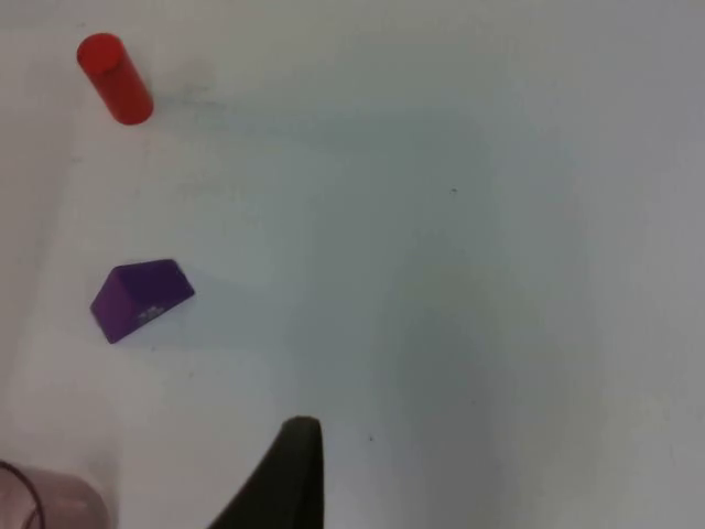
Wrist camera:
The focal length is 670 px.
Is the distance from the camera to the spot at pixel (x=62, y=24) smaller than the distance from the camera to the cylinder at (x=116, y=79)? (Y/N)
N
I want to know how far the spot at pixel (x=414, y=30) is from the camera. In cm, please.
Around 48.7 centimetres.
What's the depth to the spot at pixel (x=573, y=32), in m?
I'd estimate 0.483 metres.
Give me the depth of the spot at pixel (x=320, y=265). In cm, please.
It's about 42.5 centimetres away.
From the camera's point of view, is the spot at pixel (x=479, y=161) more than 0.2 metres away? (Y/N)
Y
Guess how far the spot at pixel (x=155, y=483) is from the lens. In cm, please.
Depth: 38.2 centimetres.
